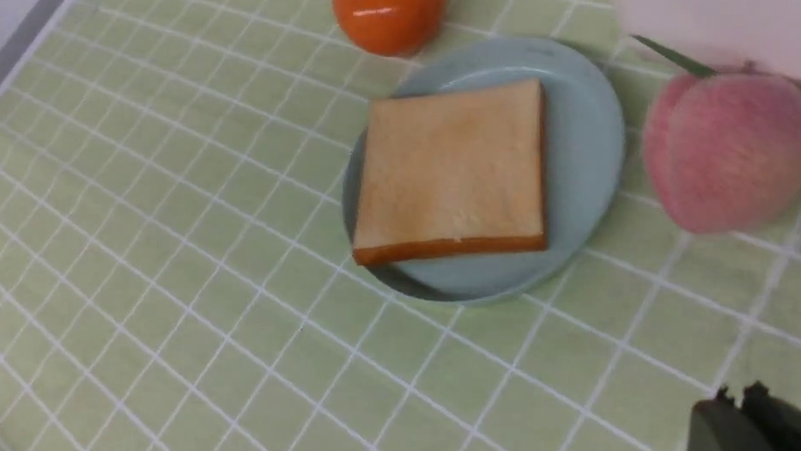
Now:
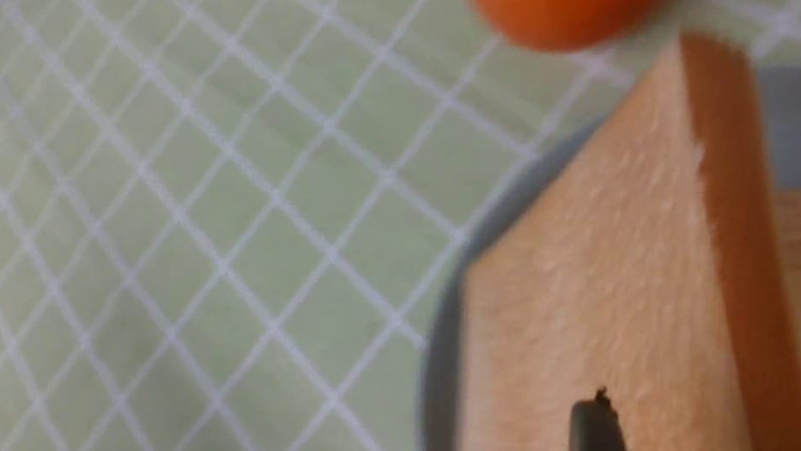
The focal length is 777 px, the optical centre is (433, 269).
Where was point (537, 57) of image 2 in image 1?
[385, 64]
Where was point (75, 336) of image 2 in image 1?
[106, 262]
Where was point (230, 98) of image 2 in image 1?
[207, 114]
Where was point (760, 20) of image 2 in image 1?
[481, 33]
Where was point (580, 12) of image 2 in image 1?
[399, 28]
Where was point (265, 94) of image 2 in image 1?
[230, 108]
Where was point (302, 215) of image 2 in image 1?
[258, 163]
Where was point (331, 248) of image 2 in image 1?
[277, 174]
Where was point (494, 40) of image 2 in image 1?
[363, 60]
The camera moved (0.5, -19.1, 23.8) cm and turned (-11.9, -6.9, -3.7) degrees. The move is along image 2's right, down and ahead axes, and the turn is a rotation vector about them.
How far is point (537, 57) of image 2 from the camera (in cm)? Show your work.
Same point in image 1: (385, 64)
Lens distortion: small
Without the rotation = (385, 64) rotated by (11.9, 6.9, 3.7) degrees = (499, -122)
Parallax in y = -122 - 57 = -179 px
Pixels from centre = -122 - 269 = -391 px
Depth = (focal length * move down - pixels from centre * move ahead) / parallax = (777 * (-19.1) - (-391) * 23.8) / (-179) = (-14840.7 - (-9305.8)) / (-179) = -5534.9 / (-179) = 30.9 cm
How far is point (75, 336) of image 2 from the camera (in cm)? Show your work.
Same point in image 1: (106, 262)
Lens distortion: small
Without the rotation = (106, 262) rotated by (11.9, 6.9, 3.7) degrees = (211, 84)
Parallax in y = 84 - 336 = -252 px
Pixels from centre = 84 - 269 = -185 px
Depth = (focal length * move down - pixels from centre * move ahead) / parallax = (777 * (-19.1) - (-185) * 23.8) / (-252) = (-14840.7 - (-4403)) / (-252) = -10437.7 / (-252) = 41.4 cm
